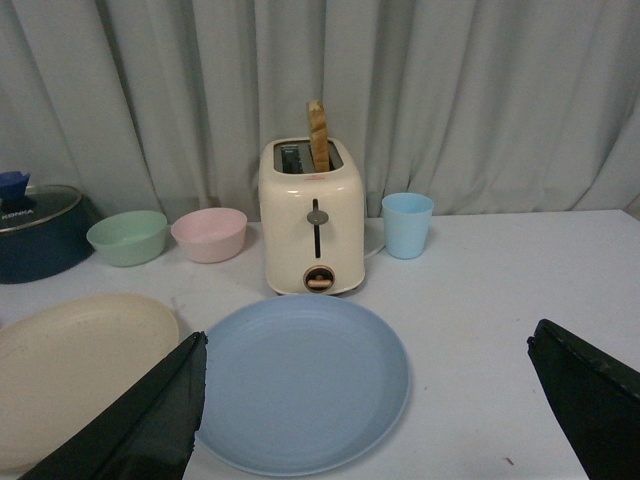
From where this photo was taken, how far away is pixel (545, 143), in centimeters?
65.6 centimeters
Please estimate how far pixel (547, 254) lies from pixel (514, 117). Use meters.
0.223 meters
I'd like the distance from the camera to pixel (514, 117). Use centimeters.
62.7 centimeters
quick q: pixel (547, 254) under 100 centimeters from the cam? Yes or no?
yes
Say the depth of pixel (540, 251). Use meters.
0.629 meters
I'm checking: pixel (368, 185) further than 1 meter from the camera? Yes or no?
no
